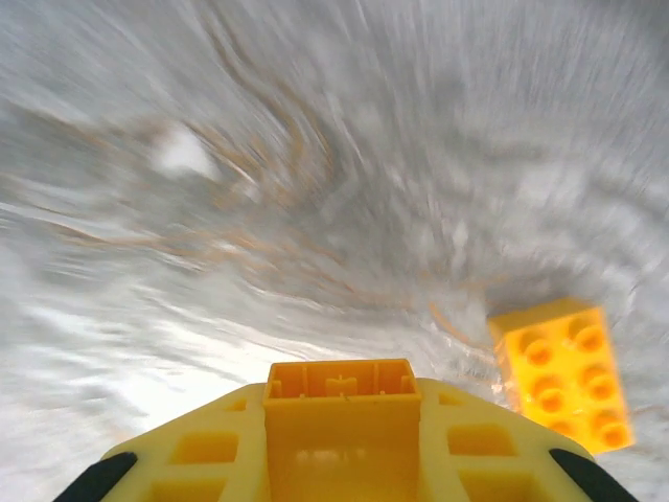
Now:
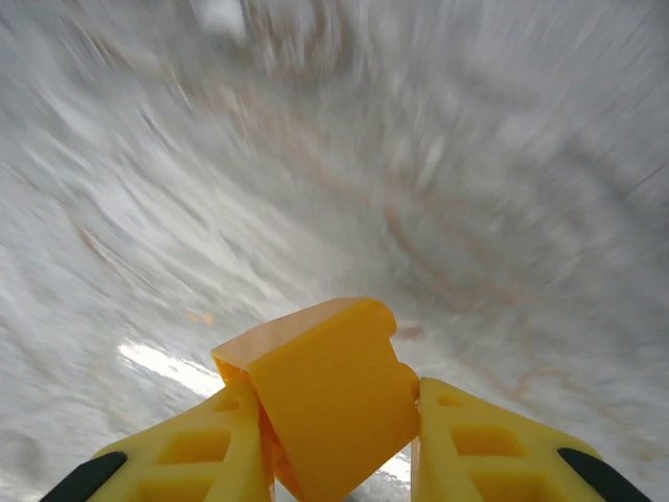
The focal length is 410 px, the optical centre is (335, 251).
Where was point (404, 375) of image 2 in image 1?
moved
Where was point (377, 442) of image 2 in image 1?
moved
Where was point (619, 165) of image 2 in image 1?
[646, 187]
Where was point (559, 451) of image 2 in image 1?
on the gripper
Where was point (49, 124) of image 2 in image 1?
[36, 336]
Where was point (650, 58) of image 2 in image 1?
[643, 71]
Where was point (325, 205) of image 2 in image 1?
[366, 324]
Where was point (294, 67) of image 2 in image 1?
[282, 192]
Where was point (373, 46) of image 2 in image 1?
[359, 144]
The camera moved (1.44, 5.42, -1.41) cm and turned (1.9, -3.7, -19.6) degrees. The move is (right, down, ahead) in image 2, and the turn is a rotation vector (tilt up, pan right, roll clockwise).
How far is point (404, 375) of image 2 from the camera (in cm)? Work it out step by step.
Same point in image 1: it moved, so can't triangulate
Depth by eye: about 8.7 cm
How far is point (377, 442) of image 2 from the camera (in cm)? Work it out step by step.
Same point in image 1: it moved, so can't triangulate
Depth by eye: about 8.2 cm
